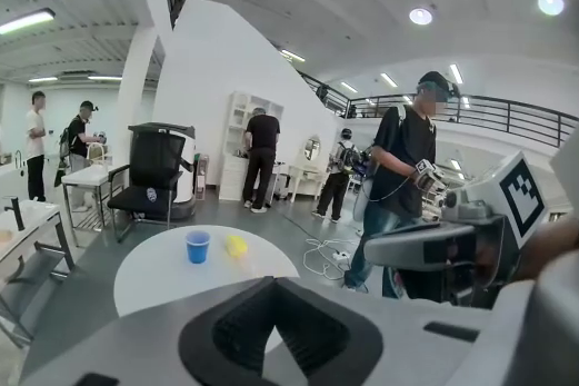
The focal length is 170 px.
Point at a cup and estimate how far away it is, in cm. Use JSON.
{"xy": [197, 247], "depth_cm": 41.7}
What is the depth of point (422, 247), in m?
0.104
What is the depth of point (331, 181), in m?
2.995
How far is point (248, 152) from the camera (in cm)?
264.5
